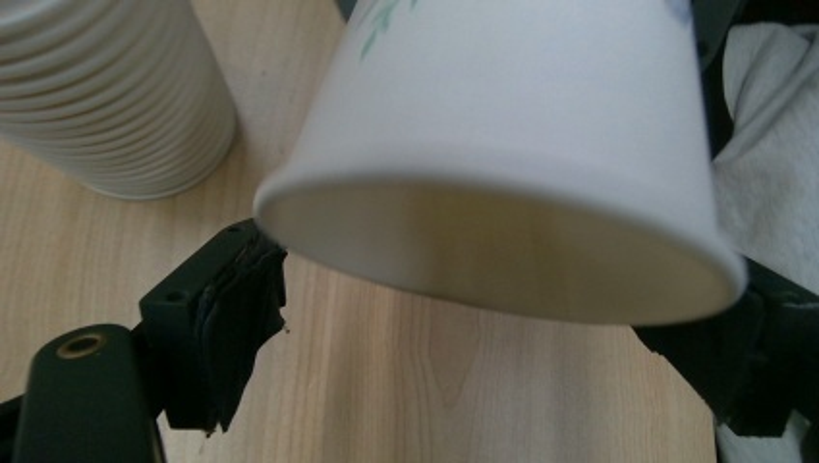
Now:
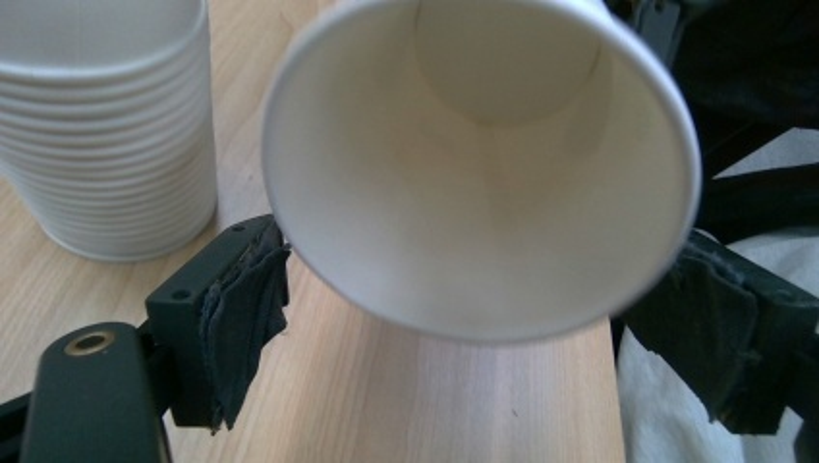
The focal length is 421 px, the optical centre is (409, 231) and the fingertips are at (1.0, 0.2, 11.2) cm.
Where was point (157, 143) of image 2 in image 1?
[144, 77]
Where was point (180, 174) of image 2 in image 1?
[182, 100]
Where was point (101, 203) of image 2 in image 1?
[115, 153]
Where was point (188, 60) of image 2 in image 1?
out of view
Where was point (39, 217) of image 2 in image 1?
[65, 172]
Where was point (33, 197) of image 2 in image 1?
[48, 159]
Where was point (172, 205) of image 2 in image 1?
[189, 134]
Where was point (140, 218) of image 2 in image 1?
[160, 157]
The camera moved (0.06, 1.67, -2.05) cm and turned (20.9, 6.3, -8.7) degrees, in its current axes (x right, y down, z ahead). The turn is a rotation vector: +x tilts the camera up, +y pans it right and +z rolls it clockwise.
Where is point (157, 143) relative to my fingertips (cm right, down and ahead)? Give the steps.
Same point in image 1: (144, 77)
Lens distortion: small
Corrected for the turn = (144, 77) rotated by (-20.9, -6.3, 8.7) degrees = (115, 191)
Parallax in y = 191 − 143 = 48 px
Pixels from centre = 191 − 231 = -40 px
Depth = (focal length × move down − pixels from centre × move ahead) ÷ parallax = (421 × 1.67 − (-40) × (-2.05)) ÷ 48 = (703.07 − 82) ÷ 48 = 621.07 ÷ 48 = 12.9 cm
Right of the camera = (x − centre x) × depth ÷ focal length = (157 − 409) × 12.9 ÷ 421 = -7.7 cm
Down from the camera = (y − centre y) × depth ÷ focal length = (143 − 231) × 12.9 ÷ 421 = -2.7 cm
Offset = (right, down, depth) − fingertips = (-7.7, -2.7, 12.9) − (1.0, 0.2, 11.2) = (-8.7, -2.9, 1.7) cm
Between the fingers? no
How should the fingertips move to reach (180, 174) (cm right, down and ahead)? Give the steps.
Same point in image 1: (182, 100)
Lens distortion: small
Corrected for the turn = (182, 100) rotated by (-20.9, -6.3, 8.7) degrees = (146, 218)
Parallax in y = 218 − 174 = 44 px
Pixels from centre = 218 − 231 = -13 px
Depth = (focal length × move down − pixels from centre × move ahead) ÷ parallax = (421 × 1.67 − (-13) × (-2.05)) ÷ 44 = (703.07 − 26.65) ÷ 44 = 676.42 ÷ 44 = 15.4 cm
Right of the camera = (x − centre x) × depth ÷ focal length = (180 − 409) × 15.4 ÷ 421 = -8.4 cm
Down from the camera = (y − centre y) × depth ÷ focal length = (174 − 231) × 15.4 ÷ 421 = -2.1 cm
Offset = (right, down, depth) − fingertips = (-8.4, -2.1, 15.4) − (1.0, 0.2, 11.2) = (-9.4, -2.3, 4.2) cm
Between the fingers? no
